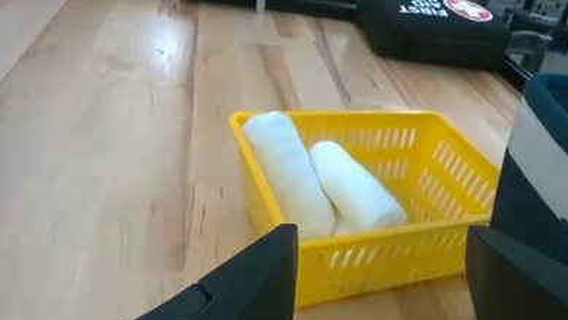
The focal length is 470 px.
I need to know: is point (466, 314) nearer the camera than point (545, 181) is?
no
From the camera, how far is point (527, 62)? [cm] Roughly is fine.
about 63cm
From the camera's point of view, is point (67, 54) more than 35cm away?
yes
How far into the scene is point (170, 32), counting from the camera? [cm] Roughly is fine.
about 52cm
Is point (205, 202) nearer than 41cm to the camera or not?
yes
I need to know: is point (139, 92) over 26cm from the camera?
yes
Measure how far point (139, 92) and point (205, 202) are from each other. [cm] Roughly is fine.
about 15cm
